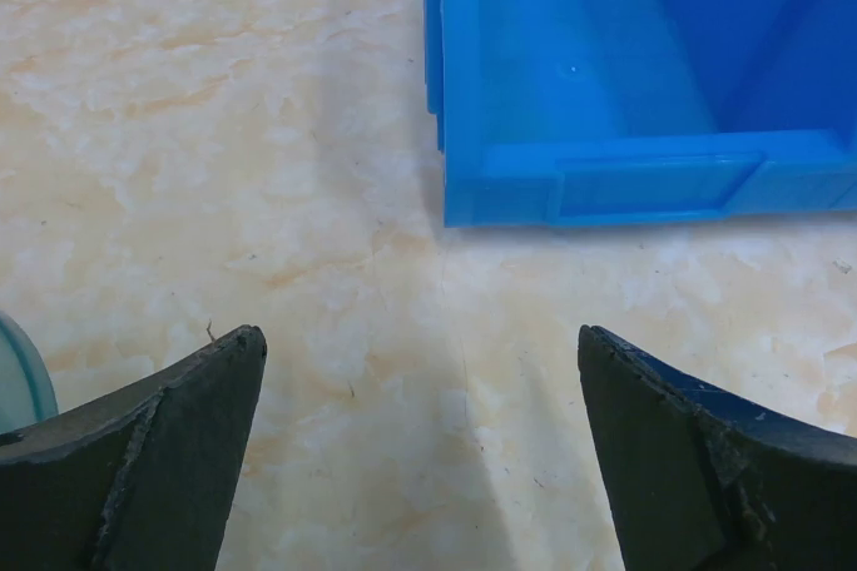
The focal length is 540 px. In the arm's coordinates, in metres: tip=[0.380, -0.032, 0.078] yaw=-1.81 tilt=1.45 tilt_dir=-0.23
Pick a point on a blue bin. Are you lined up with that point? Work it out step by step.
Blue bin: at (654, 95)
Going straight down, the gripper lands at: (429, 413)
Error right in the image ≈ 0.118 m
Error up in the image ≈ 0.162 m
Image right, in the arm's axes = (cos(yaw), sin(yaw)) = (cos(-1.81), sin(-1.81)) = (-0.237, -0.972)
Image up, in the arm's axes = (-sin(yaw), cos(yaw)) = (0.972, -0.237)
Move = error right × image right + error up × image up = 0.118 × (-0.237, -0.972) + 0.162 × (0.972, -0.237) = (0.129, -0.153) m
Target = tip + move = (0.380, -0.032) + (0.129, -0.153) = (0.509, -0.185) m
Distance to move = √(0.129² + (-0.153)²) = 0.200 m
Lined up (within 0.02 m)? 0.200 ≥ 0.02, so no
